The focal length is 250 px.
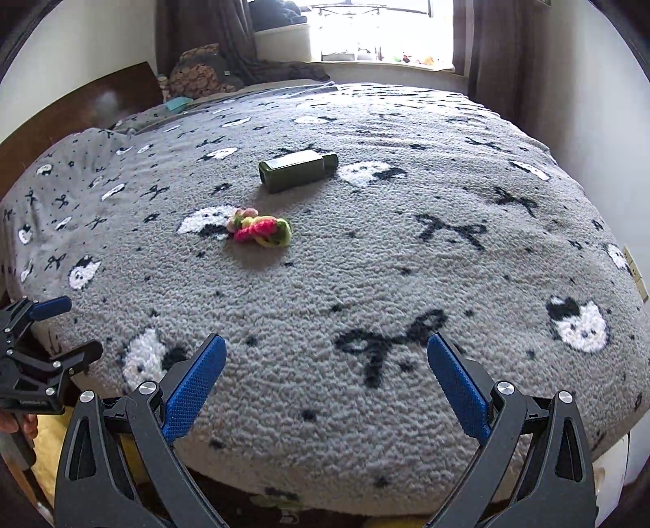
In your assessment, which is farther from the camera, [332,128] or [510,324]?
[332,128]

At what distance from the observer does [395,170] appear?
32.2cm

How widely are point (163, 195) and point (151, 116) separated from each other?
1065mm

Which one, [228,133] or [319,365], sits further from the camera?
[228,133]

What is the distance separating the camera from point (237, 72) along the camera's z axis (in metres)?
1.22

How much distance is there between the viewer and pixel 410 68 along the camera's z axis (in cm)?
113.4

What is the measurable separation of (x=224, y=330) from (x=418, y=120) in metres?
0.58

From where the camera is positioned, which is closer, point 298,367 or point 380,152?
point 298,367

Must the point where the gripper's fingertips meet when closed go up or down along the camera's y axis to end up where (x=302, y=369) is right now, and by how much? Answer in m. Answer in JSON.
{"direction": "down", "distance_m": 0.030}

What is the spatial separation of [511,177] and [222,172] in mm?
478

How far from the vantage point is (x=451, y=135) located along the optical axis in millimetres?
423

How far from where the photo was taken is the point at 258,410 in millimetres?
136

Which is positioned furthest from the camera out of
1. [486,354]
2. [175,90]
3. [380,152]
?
[175,90]

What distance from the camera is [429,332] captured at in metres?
0.16

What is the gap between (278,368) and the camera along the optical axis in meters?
0.15

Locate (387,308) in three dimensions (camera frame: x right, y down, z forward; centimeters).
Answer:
(4.7, 3.0, 17.7)

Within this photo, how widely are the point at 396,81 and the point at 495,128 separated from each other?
3.651 ft

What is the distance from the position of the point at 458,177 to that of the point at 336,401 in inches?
12.88

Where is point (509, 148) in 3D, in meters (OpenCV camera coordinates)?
(0.407, -0.260, 0.390)

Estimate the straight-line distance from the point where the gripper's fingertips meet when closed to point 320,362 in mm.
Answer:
35

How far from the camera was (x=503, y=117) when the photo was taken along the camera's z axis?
105.3cm

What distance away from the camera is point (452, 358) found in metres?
0.09

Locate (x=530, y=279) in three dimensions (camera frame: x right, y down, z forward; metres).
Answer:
(0.199, 0.012, 0.180)

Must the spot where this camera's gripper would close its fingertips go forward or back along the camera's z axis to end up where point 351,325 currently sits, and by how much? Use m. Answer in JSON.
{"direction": "forward", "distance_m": 0.042}

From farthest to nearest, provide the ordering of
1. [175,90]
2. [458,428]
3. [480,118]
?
[175,90], [480,118], [458,428]

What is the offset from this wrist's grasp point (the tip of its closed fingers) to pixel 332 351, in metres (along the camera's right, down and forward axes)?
(0.005, 0.019, 0.029)

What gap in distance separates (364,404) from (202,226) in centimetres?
25.5
